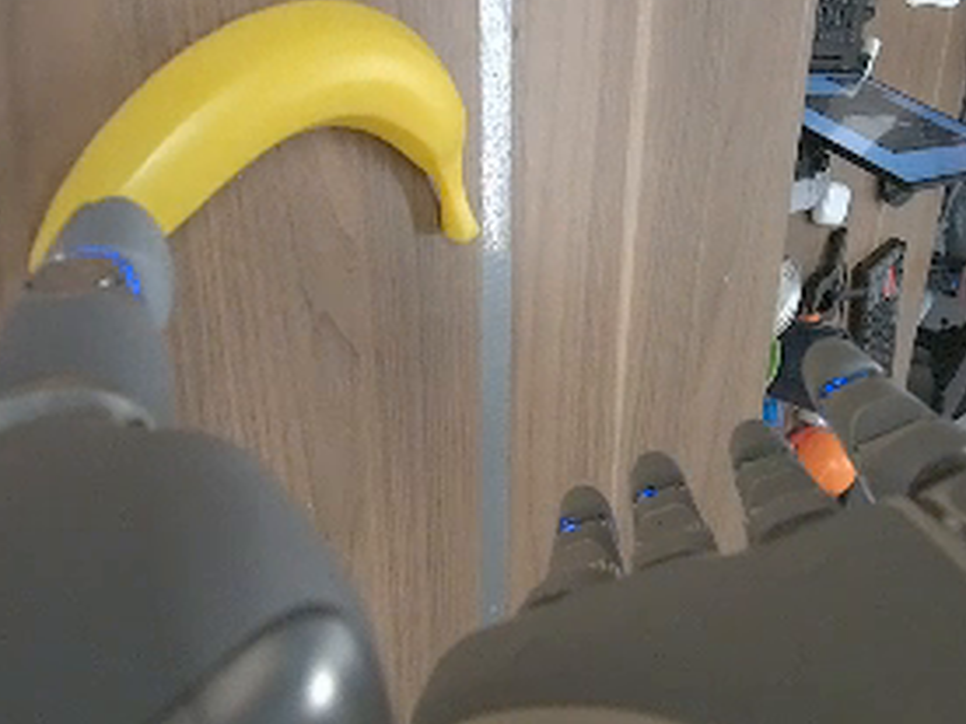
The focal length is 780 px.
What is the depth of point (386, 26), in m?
0.264
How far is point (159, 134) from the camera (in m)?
0.218
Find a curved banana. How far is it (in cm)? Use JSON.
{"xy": [316, 64], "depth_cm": 24.2}
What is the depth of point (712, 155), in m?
0.457
